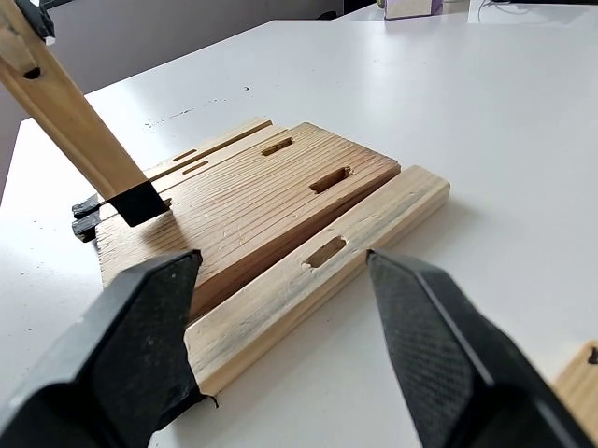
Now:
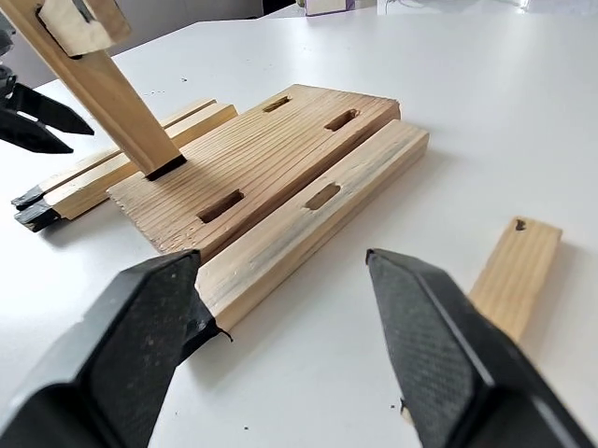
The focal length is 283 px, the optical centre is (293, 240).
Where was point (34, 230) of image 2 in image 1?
[84, 240]
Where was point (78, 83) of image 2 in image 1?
moved
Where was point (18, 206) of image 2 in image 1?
[76, 214]
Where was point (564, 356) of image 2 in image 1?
out of view
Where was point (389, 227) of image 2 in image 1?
hidden
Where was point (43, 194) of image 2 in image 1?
[99, 205]
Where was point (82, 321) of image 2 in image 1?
on the gripper
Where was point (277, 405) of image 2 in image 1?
out of view
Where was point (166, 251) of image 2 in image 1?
hidden
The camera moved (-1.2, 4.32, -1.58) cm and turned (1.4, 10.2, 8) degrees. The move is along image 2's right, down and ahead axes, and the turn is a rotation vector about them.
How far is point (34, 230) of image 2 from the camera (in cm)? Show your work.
In image 1: (84, 240)
Lens distortion: small
Corrected for the turn = (84, 240) rotated by (-1.4, -10.2, -8) degrees = (-4, 286)
Parallax in y = 286 - 230 = 56 px
Pixels from centre = 286 - 240 = 46 px
Depth = (focal length · move down - pixels from centre · move ahead) / parallax = (283 · 4.32 - 46 · (-1.58)) / 56 = (1222.56 - (-72.68)) / 56 = 1295.24 / 56 = 23.1 cm
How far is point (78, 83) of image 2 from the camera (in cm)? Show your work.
In image 1: it moved, so can't triangulate
Depth by eye ≈ 17.5 cm
